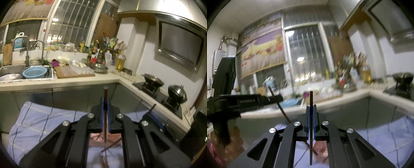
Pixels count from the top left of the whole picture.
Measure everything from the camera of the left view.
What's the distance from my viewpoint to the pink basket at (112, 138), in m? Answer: 0.28 m
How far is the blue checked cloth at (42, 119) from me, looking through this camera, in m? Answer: 0.30 m
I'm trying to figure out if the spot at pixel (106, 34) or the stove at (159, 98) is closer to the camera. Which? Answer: the stove at (159, 98)
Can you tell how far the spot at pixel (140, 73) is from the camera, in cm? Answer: 128 cm
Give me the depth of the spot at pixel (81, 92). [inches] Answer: 28 in
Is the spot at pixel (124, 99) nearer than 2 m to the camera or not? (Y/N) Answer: Y
